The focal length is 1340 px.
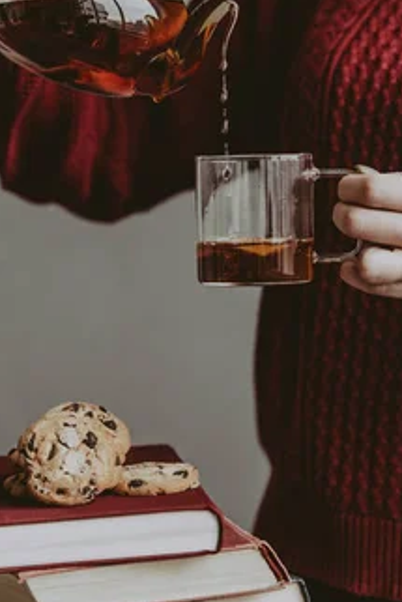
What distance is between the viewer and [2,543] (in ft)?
2.91

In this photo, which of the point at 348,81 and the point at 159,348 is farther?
the point at 159,348

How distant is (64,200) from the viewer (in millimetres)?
1375

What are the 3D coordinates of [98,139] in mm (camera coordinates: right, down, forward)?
(-105, -165, 1365)

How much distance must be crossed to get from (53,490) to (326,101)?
0.45m

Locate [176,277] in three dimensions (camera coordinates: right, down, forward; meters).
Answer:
(-0.03, -0.03, 1.60)

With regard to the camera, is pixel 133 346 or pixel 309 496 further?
pixel 133 346

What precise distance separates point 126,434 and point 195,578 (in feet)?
0.45

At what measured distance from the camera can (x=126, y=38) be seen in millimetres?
1001

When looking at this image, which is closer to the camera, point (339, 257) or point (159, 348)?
point (339, 257)

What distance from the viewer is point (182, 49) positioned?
1064 mm

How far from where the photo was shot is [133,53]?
3.35 feet

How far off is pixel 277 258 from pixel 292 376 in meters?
0.26

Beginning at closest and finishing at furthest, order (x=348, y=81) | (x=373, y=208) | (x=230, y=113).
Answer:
(x=373, y=208)
(x=348, y=81)
(x=230, y=113)

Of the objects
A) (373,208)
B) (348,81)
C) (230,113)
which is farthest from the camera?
(230,113)

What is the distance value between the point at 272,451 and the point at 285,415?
0.04 m

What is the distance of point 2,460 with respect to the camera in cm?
109

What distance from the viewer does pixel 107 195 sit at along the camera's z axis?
140 cm

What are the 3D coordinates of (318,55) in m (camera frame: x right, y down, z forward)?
(0.11, -0.22, 1.21)

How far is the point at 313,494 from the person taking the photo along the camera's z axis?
120 centimetres

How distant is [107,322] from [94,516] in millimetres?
708

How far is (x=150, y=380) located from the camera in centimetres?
160

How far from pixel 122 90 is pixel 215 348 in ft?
1.94
